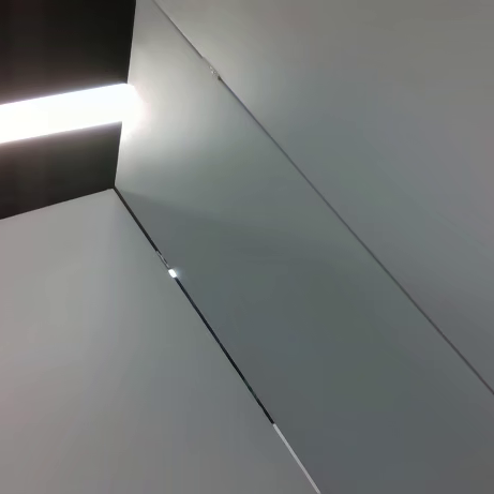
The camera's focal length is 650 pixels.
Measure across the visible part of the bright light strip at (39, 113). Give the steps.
Physical span ≈ 13.0 cm
Opposite edges: (37, 99), (43, 135)
Apparent span = √((43 - 37)² + (135 - 99)²) = 36 px
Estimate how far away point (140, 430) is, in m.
0.964
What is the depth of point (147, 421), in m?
0.975
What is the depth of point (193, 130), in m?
0.957
